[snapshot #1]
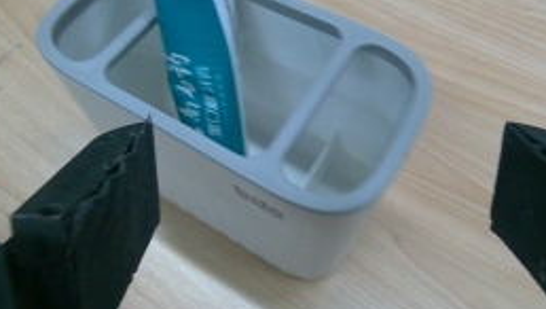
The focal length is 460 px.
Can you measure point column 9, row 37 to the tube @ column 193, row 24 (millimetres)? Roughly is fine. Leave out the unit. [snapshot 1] 219
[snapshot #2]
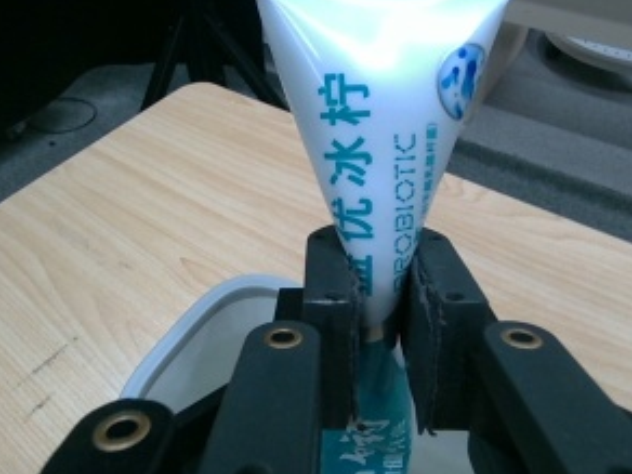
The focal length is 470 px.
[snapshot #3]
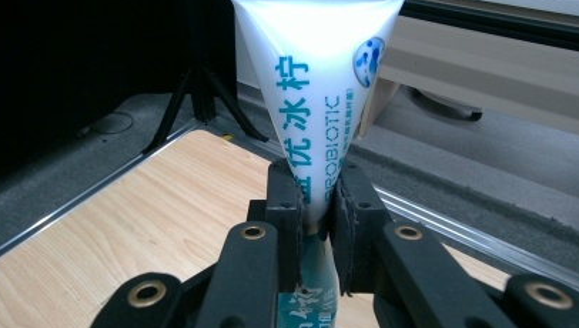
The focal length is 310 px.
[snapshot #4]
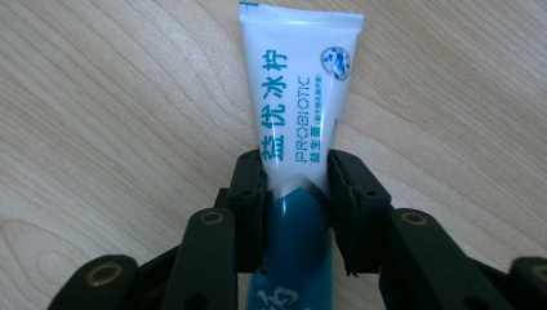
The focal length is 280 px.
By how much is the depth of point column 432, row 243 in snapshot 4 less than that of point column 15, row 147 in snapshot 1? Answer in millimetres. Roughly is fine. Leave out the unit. 224
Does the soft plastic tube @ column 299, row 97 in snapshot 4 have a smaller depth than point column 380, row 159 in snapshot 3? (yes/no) Yes.
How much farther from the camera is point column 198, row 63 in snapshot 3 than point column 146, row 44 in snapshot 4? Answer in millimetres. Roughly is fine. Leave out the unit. 1196
